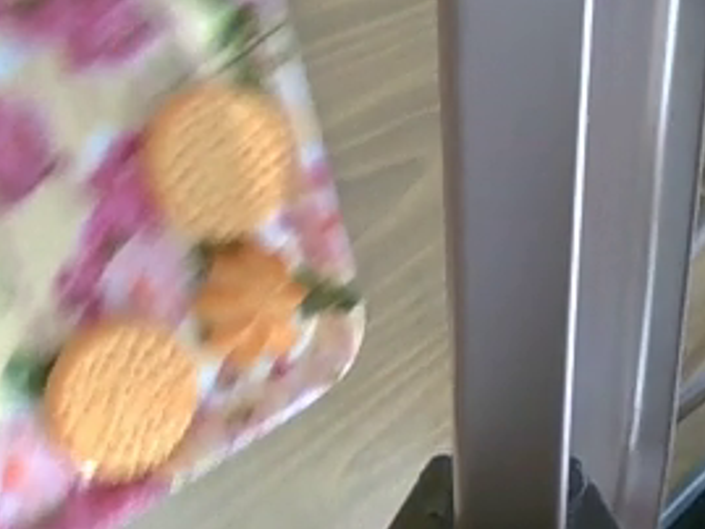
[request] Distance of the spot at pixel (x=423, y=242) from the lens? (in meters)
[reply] About 0.413 meters from the camera.
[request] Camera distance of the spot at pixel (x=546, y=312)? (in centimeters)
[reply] Roughly 8.7 centimeters.
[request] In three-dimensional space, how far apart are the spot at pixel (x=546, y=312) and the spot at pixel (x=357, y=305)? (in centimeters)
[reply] About 28.5 centimeters.
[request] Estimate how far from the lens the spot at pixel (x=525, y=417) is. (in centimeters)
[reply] It's 9.0 centimeters away.
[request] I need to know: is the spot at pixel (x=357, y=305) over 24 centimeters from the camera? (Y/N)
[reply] Y
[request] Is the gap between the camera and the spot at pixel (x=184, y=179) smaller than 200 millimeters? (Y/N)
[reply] N
